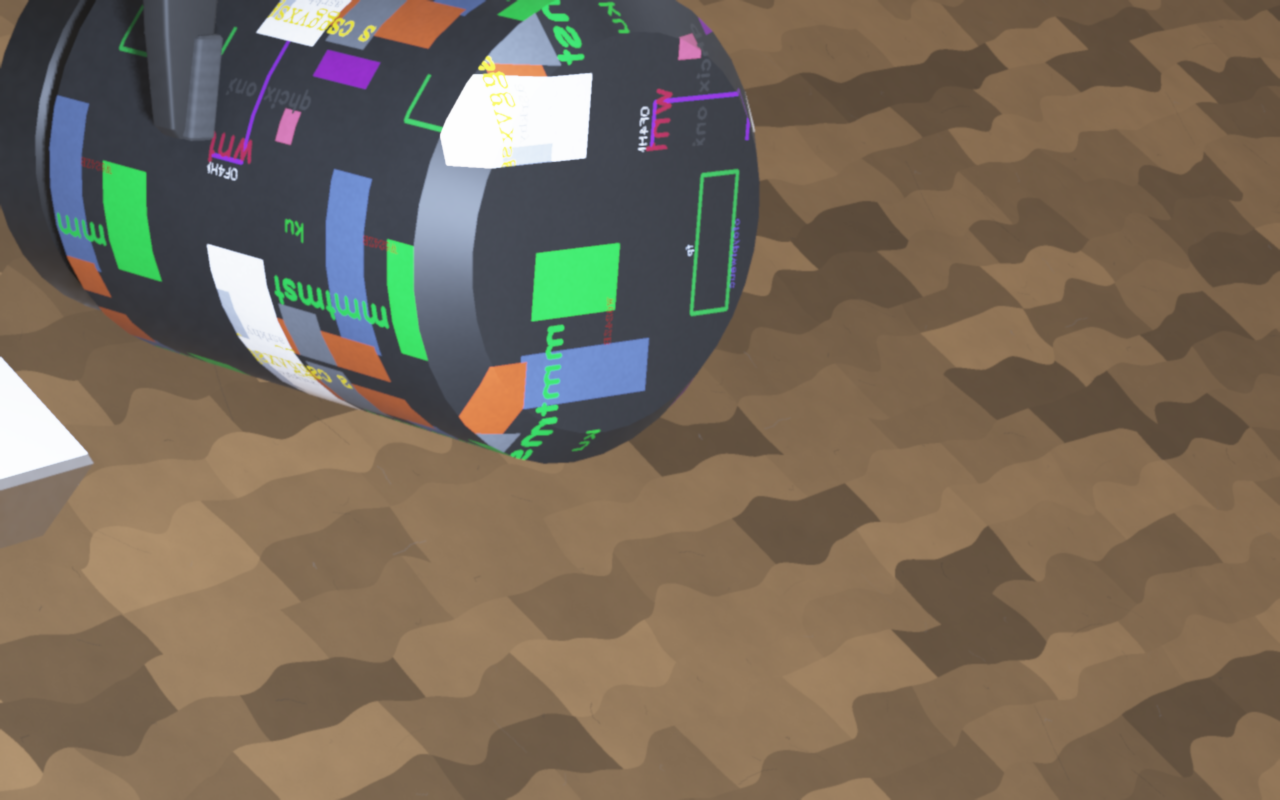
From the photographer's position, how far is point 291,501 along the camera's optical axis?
2573 millimetres

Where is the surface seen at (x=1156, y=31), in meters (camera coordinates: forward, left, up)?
(3.601, -0.352, 0.251)

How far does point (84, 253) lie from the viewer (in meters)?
0.81

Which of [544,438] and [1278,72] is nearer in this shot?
[544,438]

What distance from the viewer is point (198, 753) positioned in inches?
93.65

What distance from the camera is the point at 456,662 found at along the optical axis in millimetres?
2550

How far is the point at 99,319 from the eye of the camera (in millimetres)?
2595

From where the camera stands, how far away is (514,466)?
271.3 centimetres

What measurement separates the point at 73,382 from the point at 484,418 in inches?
70.35

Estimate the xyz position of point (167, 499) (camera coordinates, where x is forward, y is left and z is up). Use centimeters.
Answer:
(251.4, 22.5, -4.7)

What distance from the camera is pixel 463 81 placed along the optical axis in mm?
759

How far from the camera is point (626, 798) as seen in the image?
2547mm

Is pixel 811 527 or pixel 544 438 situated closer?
pixel 544 438

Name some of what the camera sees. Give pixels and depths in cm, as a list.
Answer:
- jar (403, 203): 75.9 cm

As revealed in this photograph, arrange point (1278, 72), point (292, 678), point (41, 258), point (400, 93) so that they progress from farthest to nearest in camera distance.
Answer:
point (1278, 72), point (292, 678), point (41, 258), point (400, 93)

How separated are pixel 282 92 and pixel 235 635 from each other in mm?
1696

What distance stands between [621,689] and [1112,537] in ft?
1.64
